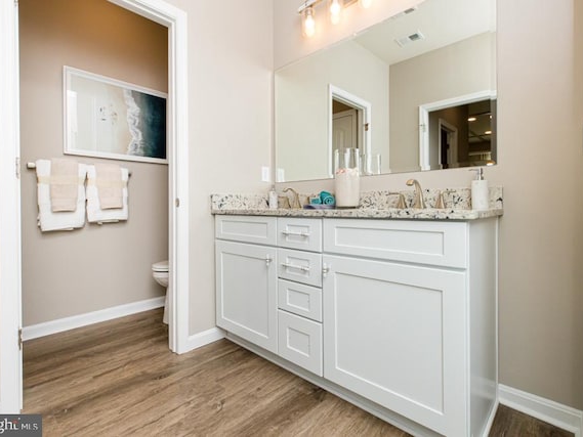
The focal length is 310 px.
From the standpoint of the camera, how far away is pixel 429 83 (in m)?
1.65

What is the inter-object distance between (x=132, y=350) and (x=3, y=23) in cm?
181

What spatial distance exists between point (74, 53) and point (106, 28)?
39 centimetres

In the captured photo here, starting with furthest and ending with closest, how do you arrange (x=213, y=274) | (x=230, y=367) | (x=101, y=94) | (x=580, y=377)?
(x=101, y=94)
(x=213, y=274)
(x=230, y=367)
(x=580, y=377)

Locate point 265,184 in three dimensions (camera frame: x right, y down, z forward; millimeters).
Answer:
(-200, -266, 2428)

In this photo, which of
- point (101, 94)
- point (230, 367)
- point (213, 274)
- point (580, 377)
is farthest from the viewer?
point (101, 94)

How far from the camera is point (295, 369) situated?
1674 mm

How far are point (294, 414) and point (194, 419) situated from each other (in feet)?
1.42

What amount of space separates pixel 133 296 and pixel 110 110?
158 cm

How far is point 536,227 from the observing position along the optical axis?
130 centimetres

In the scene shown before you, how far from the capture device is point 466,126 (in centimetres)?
149

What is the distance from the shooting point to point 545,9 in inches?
49.6

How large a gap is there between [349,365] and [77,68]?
9.22 feet

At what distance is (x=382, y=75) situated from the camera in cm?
183

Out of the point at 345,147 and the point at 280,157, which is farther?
the point at 280,157

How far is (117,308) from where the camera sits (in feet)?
8.54

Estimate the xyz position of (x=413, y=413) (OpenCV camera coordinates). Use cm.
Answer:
(46, 73, 115)

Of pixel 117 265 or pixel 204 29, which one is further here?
pixel 117 265

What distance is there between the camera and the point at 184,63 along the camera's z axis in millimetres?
1948

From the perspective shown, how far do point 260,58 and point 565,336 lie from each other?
8.12ft

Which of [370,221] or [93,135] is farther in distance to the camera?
[93,135]

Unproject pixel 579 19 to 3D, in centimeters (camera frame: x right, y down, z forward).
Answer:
(113, -78, 118)

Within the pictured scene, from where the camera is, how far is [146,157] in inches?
109
